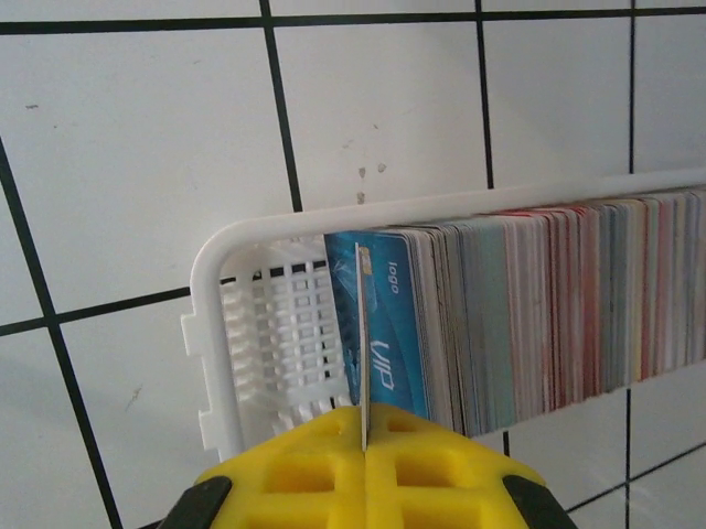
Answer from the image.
shallower of the surface at column 74, row 24 and the surface at column 377, row 140:
The surface at column 74, row 24.
camera range to the surface at column 519, row 83:
0.22 m.
line length the surface at column 487, row 107 to the surface at column 255, row 344:
0.16 m.
